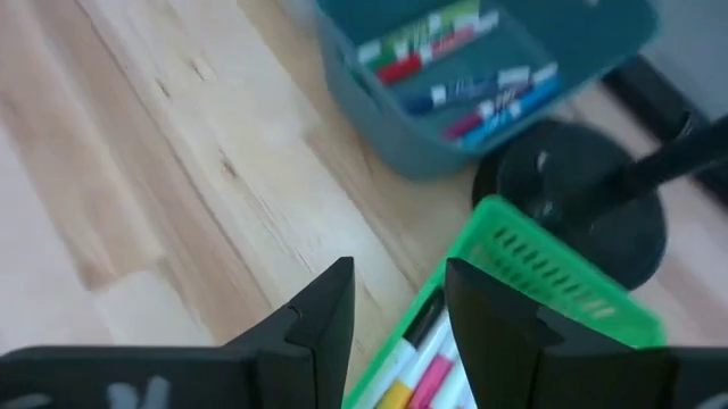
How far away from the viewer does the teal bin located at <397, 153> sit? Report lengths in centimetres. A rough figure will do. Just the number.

23

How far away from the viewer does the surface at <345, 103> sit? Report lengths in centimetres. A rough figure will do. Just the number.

25

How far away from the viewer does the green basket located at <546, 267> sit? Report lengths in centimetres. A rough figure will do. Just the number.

21

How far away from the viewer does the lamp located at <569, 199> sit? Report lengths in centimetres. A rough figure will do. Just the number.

23

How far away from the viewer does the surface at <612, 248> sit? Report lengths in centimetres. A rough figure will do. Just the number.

22

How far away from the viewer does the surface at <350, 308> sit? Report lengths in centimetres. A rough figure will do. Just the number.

9

